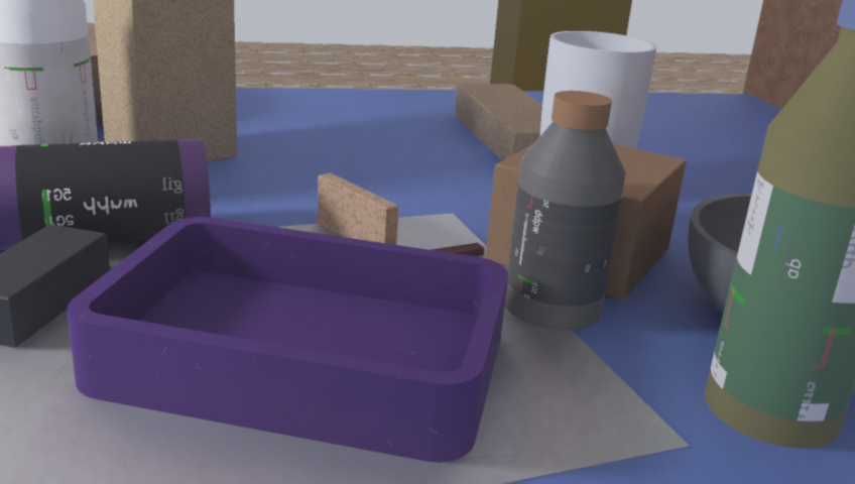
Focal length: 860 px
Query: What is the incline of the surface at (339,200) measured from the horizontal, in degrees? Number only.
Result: 90
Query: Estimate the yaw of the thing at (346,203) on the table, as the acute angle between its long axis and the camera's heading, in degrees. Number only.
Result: 44
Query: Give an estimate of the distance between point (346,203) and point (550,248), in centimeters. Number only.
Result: 15.6
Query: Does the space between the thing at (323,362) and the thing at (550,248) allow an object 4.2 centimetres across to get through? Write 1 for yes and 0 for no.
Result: 0
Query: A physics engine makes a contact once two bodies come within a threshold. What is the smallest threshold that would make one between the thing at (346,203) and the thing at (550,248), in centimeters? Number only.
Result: 7.9
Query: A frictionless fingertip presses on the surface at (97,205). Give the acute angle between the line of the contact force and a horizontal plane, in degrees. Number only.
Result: 7
